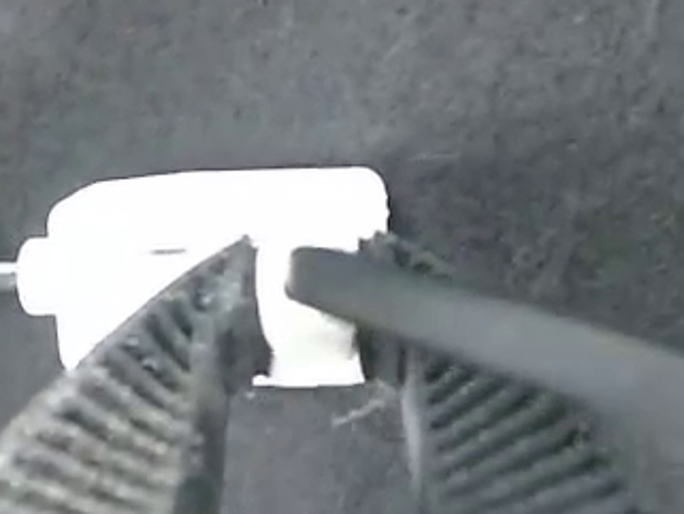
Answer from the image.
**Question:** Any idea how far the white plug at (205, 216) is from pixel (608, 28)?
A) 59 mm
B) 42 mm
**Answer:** A

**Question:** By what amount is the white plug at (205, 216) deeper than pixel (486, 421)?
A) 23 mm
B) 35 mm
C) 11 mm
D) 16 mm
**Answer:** B

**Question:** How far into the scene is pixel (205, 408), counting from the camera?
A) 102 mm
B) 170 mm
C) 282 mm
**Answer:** A

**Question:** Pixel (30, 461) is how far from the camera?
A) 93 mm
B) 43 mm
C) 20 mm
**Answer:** A

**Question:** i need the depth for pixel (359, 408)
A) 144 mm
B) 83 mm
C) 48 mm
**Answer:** A

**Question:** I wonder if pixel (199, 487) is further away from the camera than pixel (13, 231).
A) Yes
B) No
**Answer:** B

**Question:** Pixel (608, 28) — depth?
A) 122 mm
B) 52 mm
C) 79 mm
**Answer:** A

